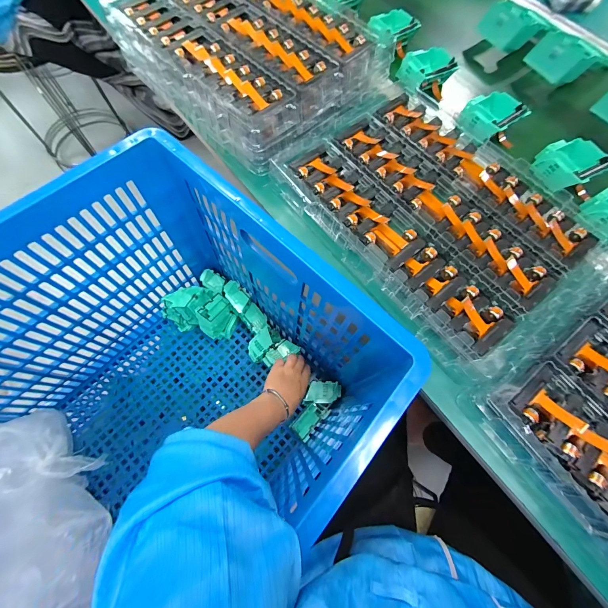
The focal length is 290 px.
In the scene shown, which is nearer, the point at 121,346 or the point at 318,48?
the point at 318,48

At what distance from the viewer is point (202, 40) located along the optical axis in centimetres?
43.6

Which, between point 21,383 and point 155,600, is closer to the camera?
point 155,600

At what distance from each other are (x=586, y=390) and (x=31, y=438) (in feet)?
2.544

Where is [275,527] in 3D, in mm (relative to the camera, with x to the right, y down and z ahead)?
(-23, 182, 237)

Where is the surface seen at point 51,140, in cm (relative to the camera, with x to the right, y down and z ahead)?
(-115.9, -74.8, 133.7)

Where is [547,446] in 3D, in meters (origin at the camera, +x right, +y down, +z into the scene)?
(0.238, 0.138, 0.284)

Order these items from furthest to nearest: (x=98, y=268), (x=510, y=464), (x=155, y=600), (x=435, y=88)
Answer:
(x=435, y=88) > (x=98, y=268) > (x=510, y=464) > (x=155, y=600)

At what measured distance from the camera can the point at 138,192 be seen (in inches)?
17.26

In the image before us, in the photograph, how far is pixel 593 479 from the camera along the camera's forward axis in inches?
10.74

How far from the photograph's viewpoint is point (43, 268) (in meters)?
0.403

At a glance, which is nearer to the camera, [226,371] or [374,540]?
[374,540]

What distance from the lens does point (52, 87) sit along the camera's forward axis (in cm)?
131.7

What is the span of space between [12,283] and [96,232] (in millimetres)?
120

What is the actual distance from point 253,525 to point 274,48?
57.8cm

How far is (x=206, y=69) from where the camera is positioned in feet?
1.349

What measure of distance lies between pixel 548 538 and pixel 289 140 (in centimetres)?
56.0

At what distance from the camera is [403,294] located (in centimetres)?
34.8

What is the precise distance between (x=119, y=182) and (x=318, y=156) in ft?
0.920

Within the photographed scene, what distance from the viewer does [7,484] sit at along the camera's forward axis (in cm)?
43.3

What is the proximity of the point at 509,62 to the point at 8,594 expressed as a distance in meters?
1.134

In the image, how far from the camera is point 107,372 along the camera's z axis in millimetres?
661

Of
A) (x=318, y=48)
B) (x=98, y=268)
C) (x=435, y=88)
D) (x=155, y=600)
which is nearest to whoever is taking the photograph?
(x=155, y=600)
